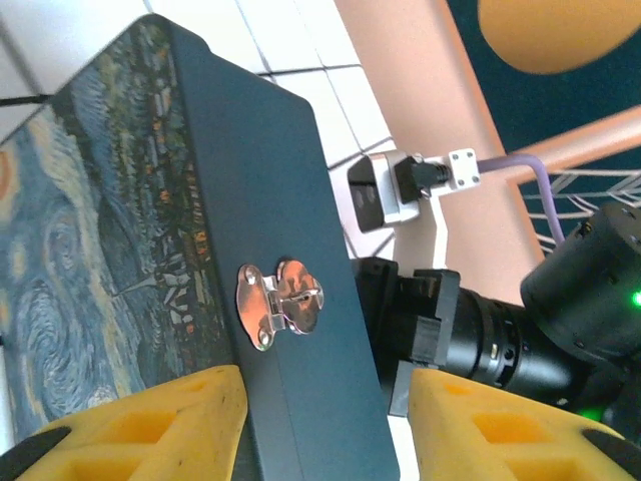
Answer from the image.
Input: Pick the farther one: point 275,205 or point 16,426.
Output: Point 16,426 is deeper.
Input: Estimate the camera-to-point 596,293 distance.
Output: 6.8 in.
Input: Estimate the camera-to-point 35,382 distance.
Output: About 5.9 in.
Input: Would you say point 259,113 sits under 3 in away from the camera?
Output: no
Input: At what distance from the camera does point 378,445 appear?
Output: About 5.2 in.
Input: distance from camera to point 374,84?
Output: It's 21.8 in away.
